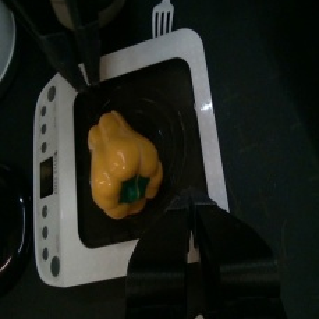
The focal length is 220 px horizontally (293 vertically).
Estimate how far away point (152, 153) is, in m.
0.15
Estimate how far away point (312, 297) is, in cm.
17.4
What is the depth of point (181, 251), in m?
0.08
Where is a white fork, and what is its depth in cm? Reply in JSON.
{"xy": [162, 14], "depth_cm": 24.4}
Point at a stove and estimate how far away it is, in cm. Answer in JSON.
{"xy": [205, 107], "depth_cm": 18.7}
